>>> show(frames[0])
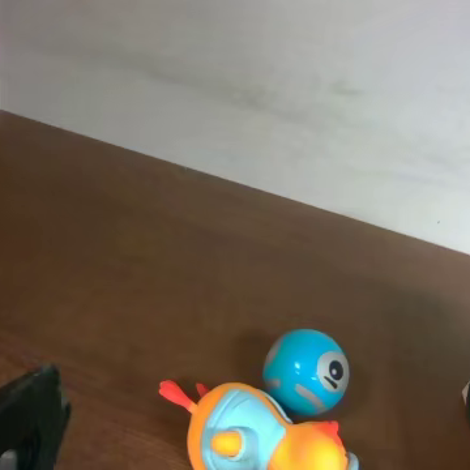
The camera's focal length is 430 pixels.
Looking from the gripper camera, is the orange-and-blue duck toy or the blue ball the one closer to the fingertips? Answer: orange-and-blue duck toy
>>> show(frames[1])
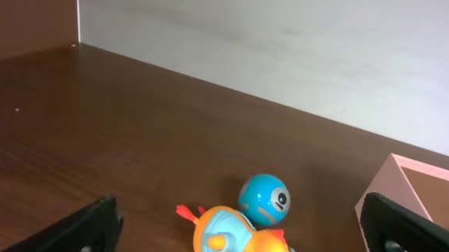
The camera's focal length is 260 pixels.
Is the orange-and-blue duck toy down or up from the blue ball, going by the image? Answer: down
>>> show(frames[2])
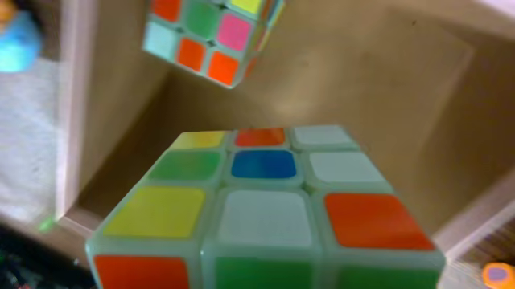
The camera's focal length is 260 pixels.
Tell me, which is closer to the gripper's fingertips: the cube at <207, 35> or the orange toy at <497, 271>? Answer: cube
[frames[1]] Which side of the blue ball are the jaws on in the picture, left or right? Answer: left
